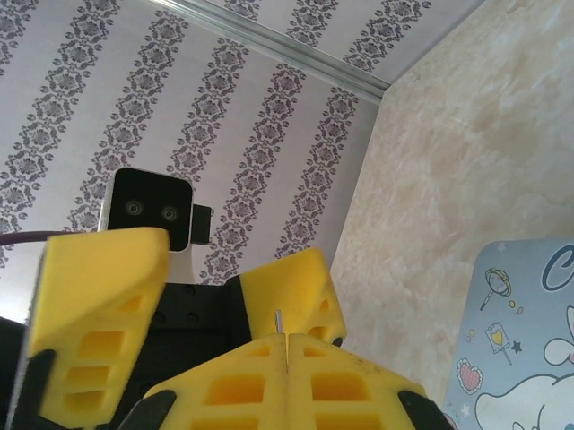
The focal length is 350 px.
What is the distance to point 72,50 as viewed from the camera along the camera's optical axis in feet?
2.27

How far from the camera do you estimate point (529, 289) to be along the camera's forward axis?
17.6 centimetres

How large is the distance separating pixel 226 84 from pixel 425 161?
46.6cm

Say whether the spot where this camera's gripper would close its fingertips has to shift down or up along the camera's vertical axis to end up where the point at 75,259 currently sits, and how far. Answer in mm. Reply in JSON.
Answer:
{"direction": "up", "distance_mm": 25}

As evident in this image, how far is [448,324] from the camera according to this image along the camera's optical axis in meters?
0.33

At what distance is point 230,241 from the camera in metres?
0.73

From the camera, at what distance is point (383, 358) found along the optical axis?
0.41m

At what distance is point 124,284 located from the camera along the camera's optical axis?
8.6 cm

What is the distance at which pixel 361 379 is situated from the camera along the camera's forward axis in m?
0.07

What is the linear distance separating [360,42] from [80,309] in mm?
743

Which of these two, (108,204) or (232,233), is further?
(232,233)

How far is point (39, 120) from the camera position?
670 mm

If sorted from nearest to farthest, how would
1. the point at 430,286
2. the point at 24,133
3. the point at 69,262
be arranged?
the point at 69,262 < the point at 430,286 < the point at 24,133

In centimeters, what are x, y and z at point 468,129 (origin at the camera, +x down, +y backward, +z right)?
(-10.4, -40.9, 21.2)

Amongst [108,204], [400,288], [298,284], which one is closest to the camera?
[298,284]

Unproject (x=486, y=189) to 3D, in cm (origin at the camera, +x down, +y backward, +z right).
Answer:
(-2.9, -34.5, 19.6)

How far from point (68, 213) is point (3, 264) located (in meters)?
0.15

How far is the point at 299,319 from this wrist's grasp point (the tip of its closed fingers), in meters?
0.04

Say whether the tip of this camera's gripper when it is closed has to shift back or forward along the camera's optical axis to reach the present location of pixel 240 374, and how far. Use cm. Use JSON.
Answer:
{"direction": "back", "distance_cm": 2.2}

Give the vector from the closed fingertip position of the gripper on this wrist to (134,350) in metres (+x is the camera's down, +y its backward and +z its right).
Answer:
(0.002, -0.005, -0.044)

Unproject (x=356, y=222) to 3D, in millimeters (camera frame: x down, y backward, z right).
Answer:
(7, -654, 128)

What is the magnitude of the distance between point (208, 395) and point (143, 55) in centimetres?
79.9

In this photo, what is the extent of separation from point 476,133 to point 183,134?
1.788ft

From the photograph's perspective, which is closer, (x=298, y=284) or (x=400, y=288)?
(x=298, y=284)

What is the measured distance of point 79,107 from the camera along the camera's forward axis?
26.99 inches

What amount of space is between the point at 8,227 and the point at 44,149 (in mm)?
161

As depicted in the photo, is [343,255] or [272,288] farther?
[343,255]
